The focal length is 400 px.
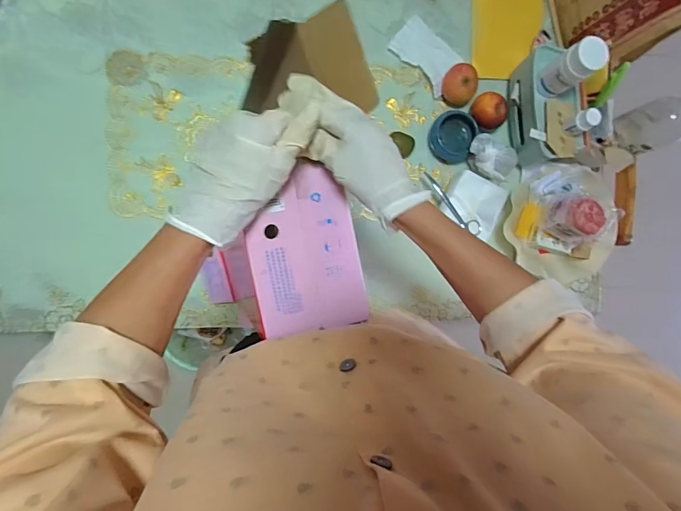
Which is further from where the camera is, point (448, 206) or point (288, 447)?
point (448, 206)

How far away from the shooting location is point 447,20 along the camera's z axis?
792mm

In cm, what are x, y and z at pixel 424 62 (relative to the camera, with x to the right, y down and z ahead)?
(16.8, -38.2, 77.9)

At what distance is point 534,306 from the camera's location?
1.038ft

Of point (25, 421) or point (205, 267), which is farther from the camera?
point (205, 267)

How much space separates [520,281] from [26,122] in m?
0.873

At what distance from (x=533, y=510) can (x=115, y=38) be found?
91.7 cm

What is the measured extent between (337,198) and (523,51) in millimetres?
637

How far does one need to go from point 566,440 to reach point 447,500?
3.15 inches

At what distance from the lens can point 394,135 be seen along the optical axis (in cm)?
74.9

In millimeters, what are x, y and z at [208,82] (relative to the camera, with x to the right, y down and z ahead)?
(-244, -323, 762)

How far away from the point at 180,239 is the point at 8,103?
0.676 metres

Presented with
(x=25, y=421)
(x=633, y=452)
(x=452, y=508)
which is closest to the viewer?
(x=452, y=508)

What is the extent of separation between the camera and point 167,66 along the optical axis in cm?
76.3

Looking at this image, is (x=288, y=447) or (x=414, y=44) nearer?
(x=288, y=447)

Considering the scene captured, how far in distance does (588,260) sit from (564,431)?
2.136ft

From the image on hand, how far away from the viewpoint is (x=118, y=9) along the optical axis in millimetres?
748

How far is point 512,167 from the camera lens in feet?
2.505

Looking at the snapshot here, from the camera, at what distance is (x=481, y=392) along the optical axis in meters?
0.248

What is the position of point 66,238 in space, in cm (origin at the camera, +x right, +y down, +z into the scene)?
(-51.9, -3.2, 79.6)

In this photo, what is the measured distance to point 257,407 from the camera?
0.267m

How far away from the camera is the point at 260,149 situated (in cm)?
33.0

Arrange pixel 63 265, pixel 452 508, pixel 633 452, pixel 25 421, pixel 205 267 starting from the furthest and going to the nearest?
pixel 63 265, pixel 205 267, pixel 25 421, pixel 633 452, pixel 452 508
